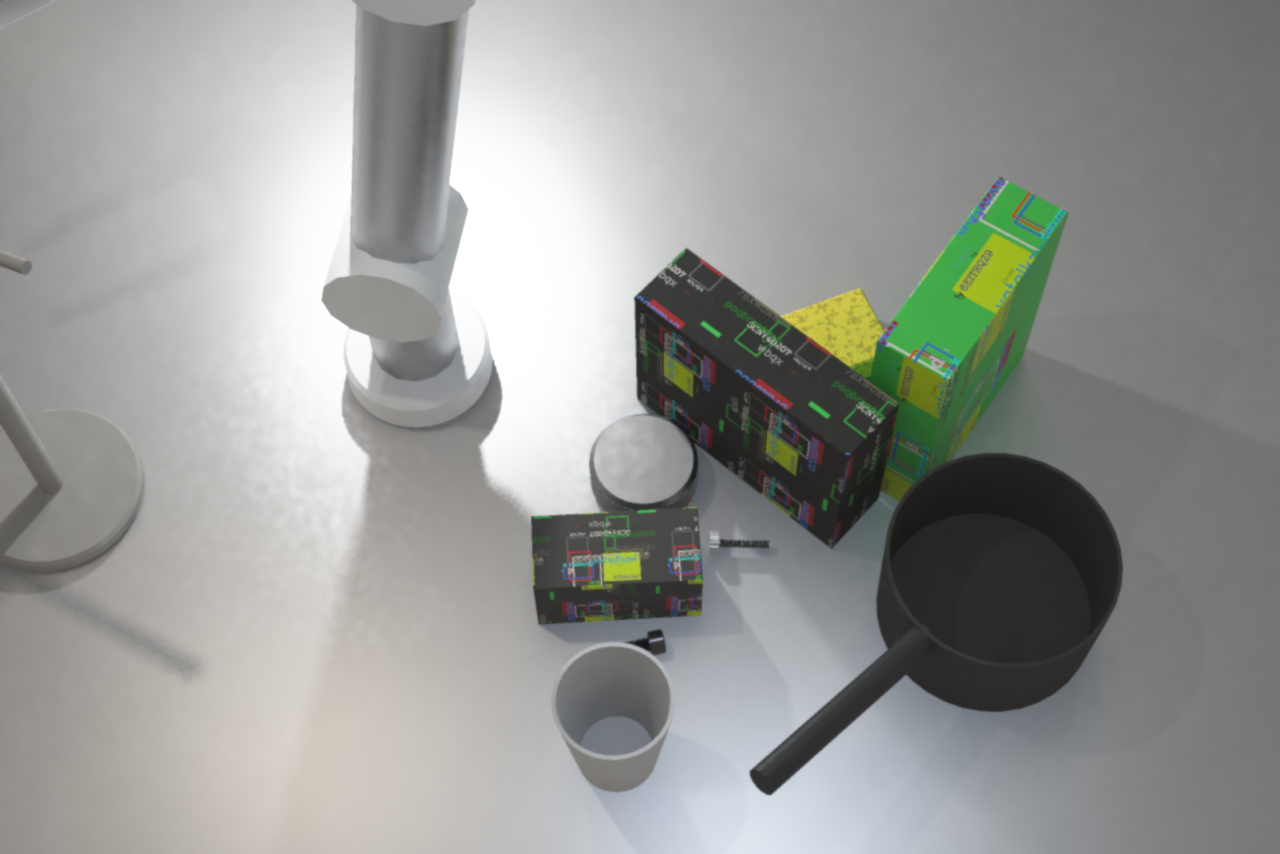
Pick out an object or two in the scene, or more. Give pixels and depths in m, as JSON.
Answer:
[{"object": "bolt", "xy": [733, 543], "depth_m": 1.493}, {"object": "box", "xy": [964, 329], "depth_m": 1.357}]

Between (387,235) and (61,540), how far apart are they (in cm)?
37.7

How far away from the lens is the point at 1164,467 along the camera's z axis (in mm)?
1534

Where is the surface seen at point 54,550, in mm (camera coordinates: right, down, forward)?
(-451, 95, 1495)

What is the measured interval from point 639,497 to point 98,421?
1.444 feet

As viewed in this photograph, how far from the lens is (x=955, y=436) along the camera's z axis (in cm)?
149.3

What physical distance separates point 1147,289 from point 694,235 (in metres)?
0.380

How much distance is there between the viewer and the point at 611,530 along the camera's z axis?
1.439m

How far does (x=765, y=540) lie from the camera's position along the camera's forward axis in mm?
1496

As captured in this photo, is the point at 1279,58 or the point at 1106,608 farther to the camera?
the point at 1279,58

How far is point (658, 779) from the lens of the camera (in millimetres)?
1416

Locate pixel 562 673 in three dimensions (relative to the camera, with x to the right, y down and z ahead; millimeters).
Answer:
(-54, 170, 1340)

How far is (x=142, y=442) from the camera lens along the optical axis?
155.5cm

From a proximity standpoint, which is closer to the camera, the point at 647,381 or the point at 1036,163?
the point at 647,381

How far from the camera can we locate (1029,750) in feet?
4.670

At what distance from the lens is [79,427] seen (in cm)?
154.6

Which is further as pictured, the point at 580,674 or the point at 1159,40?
the point at 1159,40

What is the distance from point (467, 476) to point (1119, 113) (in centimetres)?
66.0
